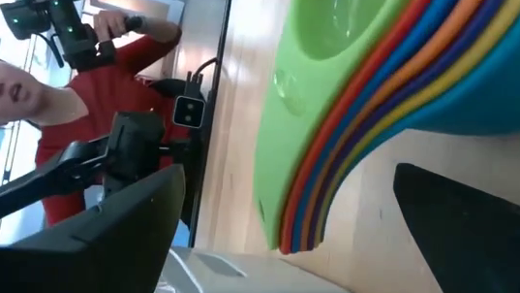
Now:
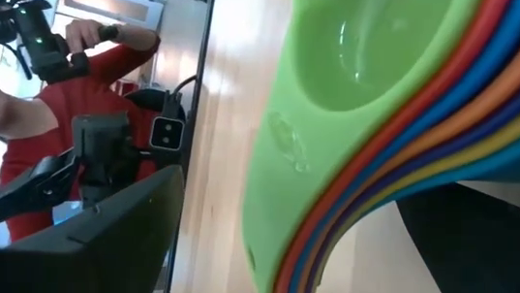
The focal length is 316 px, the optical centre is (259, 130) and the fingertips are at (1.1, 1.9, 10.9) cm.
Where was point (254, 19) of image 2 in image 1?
[269, 8]
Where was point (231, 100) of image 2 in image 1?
[247, 85]
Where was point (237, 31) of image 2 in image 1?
[254, 21]
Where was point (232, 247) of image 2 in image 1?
[249, 216]
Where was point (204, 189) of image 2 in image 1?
[224, 162]
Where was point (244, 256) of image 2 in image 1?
[256, 212]
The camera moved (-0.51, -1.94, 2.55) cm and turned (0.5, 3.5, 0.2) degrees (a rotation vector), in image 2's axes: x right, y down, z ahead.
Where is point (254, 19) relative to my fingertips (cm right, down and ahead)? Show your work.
Same point in image 1: (269, 8)
Lens distortion: small
Corrected for the turn = (269, 8) rotated by (-0.5, -3.5, -0.2) degrees = (249, 11)
Shift in y = 11 - 19 = -8 px, too small to triangulate
Depth ~ 30.4 cm
Right of the camera = (x - centre x) * depth / focal length = (254 - 259) * 30.4 / 316 = -0.5 cm
Down from the camera = (y - centre y) * depth / focal length = (19 - 130) * 30.4 / 316 = -10.7 cm
From the fingertips = (right, down, depth) - fingertips = (-0.5, -10.7, 30.4) - (1.1, 1.9, 10.9) = (-1.6, -12.6, 19.5) cm
Would closing now pinch that exact spot? no
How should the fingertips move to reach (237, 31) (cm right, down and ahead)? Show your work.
Same point in image 1: (254, 21)
Lens distortion: small
Corrected for the turn = (254, 21) rotated by (-0.5, -3.5, -0.2) degrees = (234, 24)
Shift in y = 24 - 31 = -7 px, too small to triangulate
Depth ~ 34.3 cm
Right of the camera = (x - centre x) * depth / focal length = (237 - 259) * 34.3 / 316 = -2.4 cm
Down from the camera = (y - centre y) * depth / focal length = (31 - 130) * 34.3 / 316 = -10.7 cm
From the fingertips = (right, down, depth) - fingertips = (-2.4, -10.7, 34.3) - (1.1, 1.9, 10.9) = (-3.5, -12.6, 23.4) cm
Would closing now pinch that exact spot? no
